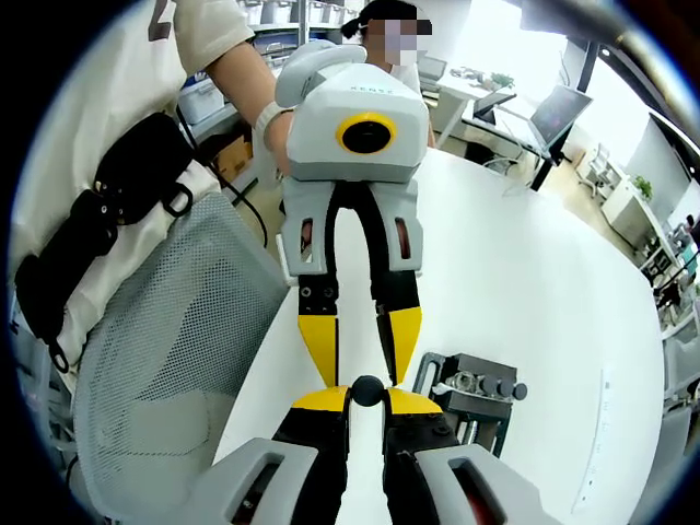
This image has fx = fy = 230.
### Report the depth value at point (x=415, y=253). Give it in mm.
Approximately 139 millimeters.

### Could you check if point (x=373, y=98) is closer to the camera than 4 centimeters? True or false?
false

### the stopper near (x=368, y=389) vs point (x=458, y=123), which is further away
Point (x=458, y=123), it's more distant.

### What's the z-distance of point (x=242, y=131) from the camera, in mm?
1214 millimeters.

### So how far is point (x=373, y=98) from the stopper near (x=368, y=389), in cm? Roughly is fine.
~14 centimeters

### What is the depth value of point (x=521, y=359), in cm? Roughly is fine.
The camera is 25 centimeters from point (x=521, y=359).

